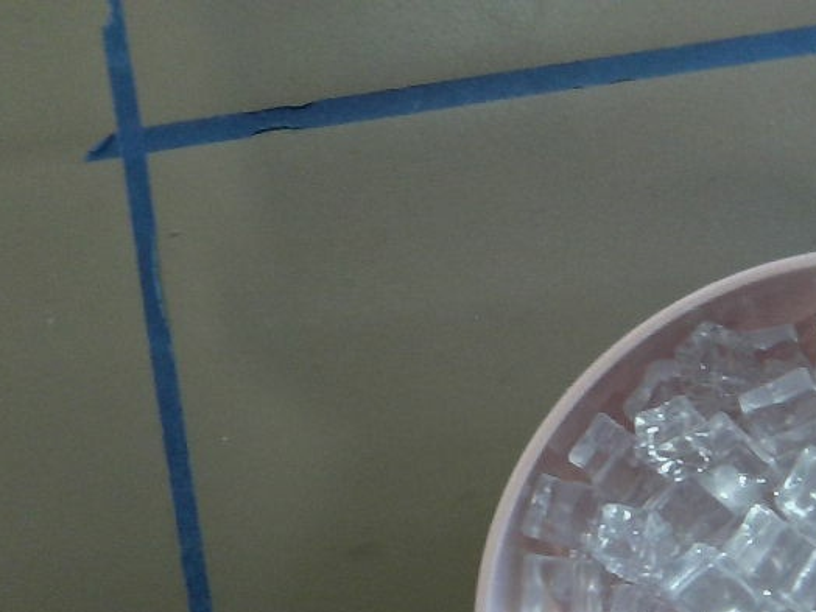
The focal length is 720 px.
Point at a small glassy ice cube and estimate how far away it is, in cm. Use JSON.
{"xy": [562, 506], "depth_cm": 23.2}
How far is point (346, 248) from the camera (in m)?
0.283
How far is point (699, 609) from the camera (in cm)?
22.6
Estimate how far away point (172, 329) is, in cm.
28.9
